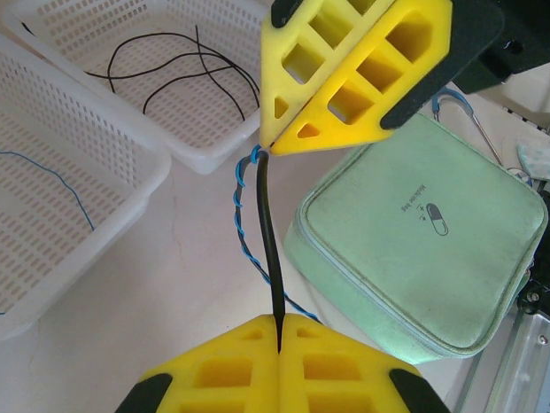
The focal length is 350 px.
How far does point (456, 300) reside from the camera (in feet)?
1.133

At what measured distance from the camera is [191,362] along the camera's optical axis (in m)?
0.070

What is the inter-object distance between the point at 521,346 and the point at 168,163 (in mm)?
466

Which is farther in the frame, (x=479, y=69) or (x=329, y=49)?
(x=479, y=69)

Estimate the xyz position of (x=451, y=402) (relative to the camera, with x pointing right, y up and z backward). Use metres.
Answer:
(0.195, -0.217, -0.382)

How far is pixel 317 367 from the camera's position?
7.2 cm

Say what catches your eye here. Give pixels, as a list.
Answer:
- short black cable (267, 233)
- blue cable (51, 172)
- twisted blue-grey cable (241, 227)

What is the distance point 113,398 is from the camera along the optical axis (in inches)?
13.41

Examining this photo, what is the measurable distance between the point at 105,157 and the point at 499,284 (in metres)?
0.469

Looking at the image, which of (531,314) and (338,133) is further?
(531,314)

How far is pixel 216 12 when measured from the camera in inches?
20.90

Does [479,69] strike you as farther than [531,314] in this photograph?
No

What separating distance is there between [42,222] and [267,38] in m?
0.415

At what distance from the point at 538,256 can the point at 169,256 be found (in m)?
0.481

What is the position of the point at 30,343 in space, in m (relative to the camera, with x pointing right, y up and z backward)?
(-0.250, -0.140, -0.353)

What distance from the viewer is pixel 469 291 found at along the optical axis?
1.158 ft

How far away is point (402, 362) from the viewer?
0.229ft

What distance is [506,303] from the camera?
0.349 meters
